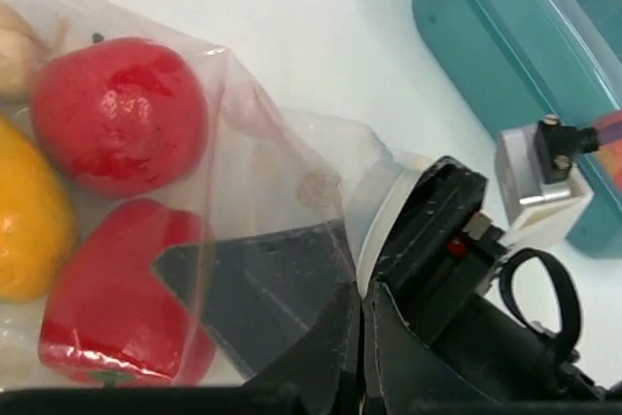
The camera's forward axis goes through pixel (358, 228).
Prompt: in camera coordinates (x right, y down, z forward), what is the position of the red pepper? use millimeters.
Response: (-103, 31, 217)

